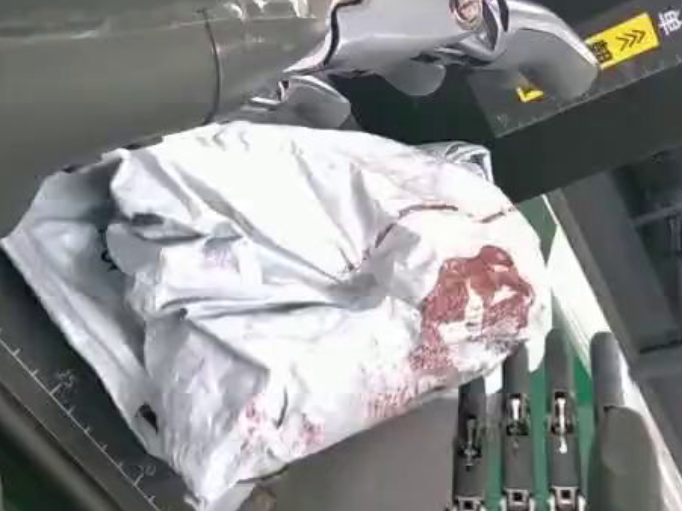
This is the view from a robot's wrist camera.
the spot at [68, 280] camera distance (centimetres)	25
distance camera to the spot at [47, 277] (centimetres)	25
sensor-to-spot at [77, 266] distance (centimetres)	26
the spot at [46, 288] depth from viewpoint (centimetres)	25
